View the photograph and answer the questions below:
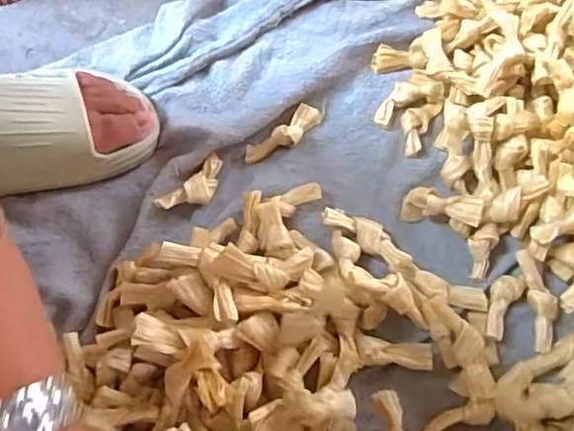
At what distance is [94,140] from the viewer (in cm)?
47.6

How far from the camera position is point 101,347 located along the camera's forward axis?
422 mm

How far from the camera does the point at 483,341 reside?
1.417 ft

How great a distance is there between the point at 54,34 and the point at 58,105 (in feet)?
0.446

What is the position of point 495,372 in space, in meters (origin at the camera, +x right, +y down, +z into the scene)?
(0.153, 0.115, 0.436)

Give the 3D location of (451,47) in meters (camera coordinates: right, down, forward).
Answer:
(0.148, -0.150, 0.533)

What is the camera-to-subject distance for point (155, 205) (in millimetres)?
477

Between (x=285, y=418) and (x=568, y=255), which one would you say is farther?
(x=568, y=255)

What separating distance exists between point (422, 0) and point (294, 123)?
7.43 inches

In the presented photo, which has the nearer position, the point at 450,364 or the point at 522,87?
the point at 450,364

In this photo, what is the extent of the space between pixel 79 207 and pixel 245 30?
8.72 inches

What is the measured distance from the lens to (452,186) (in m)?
0.494

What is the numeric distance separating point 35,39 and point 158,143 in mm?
172

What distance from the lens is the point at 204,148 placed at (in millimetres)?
492

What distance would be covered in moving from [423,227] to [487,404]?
0.145 meters

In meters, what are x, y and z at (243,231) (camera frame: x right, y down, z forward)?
(-0.034, 0.013, 0.467)

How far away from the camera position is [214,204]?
0.499m

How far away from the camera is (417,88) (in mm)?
523

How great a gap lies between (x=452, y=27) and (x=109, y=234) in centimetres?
34.9

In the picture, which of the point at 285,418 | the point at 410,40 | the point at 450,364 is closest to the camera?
the point at 285,418

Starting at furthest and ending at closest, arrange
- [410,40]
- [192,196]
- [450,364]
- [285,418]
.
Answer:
[410,40]
[192,196]
[450,364]
[285,418]

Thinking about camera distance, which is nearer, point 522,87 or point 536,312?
point 536,312

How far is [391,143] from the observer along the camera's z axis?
0.518 metres
